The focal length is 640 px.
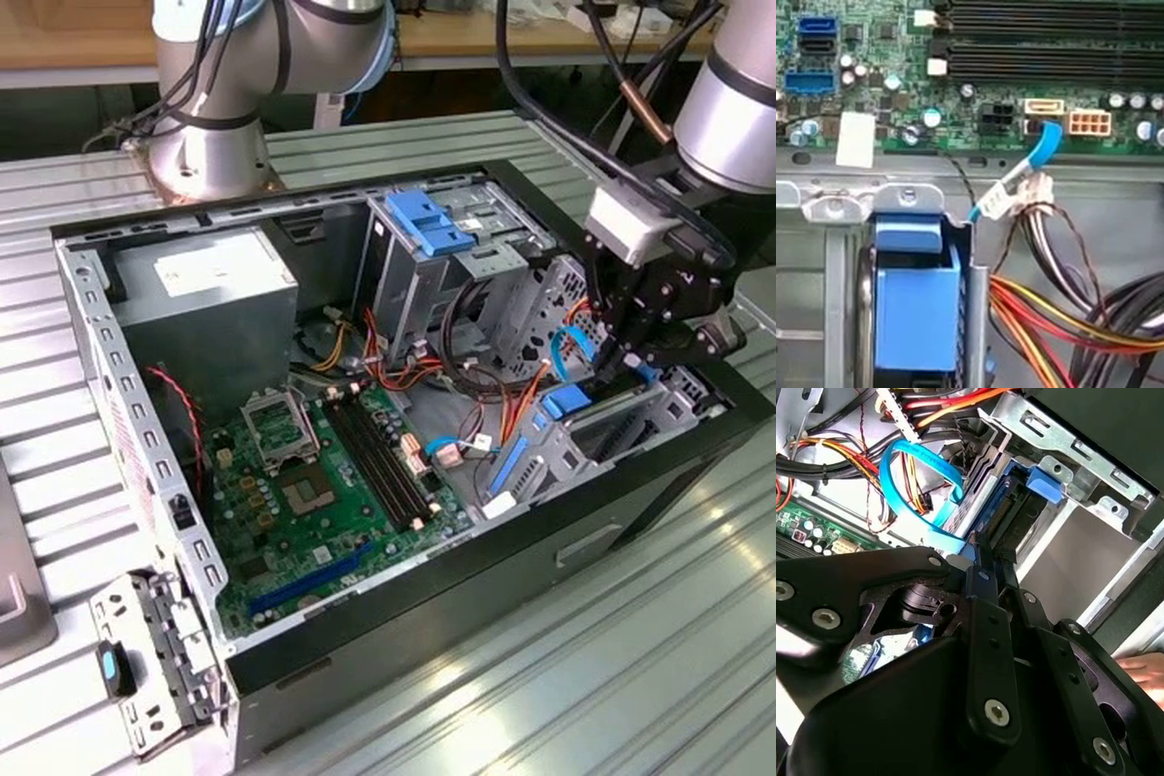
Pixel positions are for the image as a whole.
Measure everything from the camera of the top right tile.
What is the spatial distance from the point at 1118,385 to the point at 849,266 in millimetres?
211

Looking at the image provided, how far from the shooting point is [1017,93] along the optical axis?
0.30 metres

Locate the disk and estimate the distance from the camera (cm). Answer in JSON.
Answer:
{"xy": [912, 302], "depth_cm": 16.0}

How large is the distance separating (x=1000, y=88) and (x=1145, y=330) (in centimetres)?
12.4

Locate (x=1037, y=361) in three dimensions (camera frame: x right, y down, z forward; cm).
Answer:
(2.6, 6.6, 25.3)

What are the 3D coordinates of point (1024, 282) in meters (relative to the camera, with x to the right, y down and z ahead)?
(0.026, 0.043, 0.315)

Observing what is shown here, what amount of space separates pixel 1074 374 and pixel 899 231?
0.486ft

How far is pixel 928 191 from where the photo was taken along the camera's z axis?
0.515ft

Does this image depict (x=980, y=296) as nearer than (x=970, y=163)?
Yes

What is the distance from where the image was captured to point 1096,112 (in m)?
0.30

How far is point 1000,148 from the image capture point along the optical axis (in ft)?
0.99

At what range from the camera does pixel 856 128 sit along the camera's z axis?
9.68 inches

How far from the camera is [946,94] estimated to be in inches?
11.71

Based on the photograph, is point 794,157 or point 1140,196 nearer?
point 794,157

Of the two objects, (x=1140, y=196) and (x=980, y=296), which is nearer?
(x=980, y=296)

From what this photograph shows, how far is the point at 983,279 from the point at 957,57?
0.15 metres

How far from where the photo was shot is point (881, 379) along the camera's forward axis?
0.16 meters

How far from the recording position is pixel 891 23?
0.29 m
